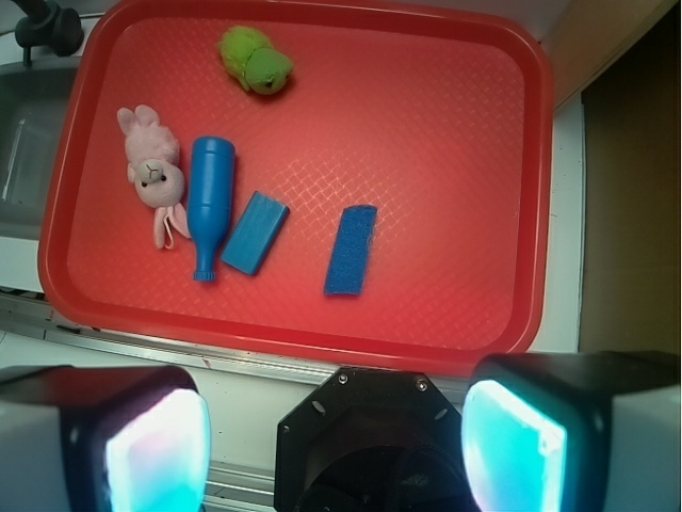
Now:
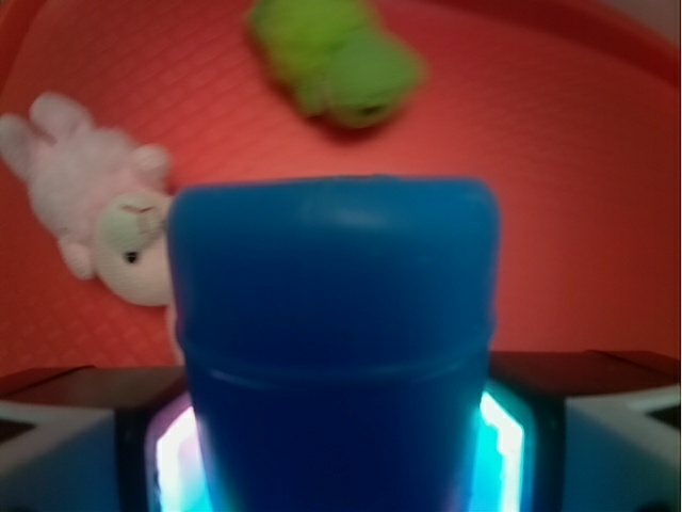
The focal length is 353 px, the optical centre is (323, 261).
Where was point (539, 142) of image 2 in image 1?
[362, 88]
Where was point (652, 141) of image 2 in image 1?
[450, 80]
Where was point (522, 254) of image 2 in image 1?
[346, 150]
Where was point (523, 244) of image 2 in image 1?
[347, 145]
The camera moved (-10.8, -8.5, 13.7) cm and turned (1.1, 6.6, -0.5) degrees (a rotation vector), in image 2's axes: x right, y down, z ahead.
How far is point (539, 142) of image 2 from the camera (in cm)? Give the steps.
In image 1: (362, 88)
Lens distortion: too large to triangulate
Depth ≈ 16.9 cm
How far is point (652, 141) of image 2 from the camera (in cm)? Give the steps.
In image 1: (450, 80)
Lens distortion: too large to triangulate
Depth ≈ 17.7 cm
